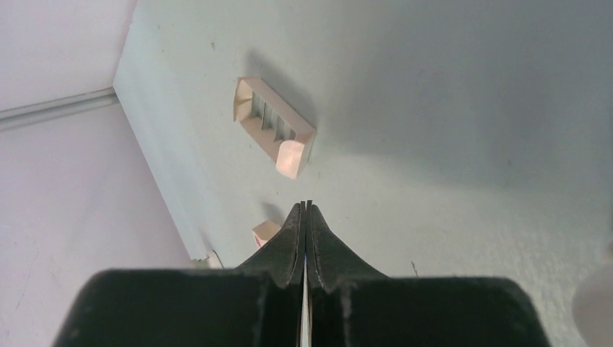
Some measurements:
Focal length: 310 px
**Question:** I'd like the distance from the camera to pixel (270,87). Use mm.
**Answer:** Around 185mm.

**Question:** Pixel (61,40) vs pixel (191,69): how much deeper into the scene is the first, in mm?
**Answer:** Pixel (61,40) sits 83mm further back.

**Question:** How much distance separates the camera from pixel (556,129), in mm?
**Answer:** That's 85mm.

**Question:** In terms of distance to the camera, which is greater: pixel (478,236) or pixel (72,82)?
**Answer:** Pixel (72,82) is further.

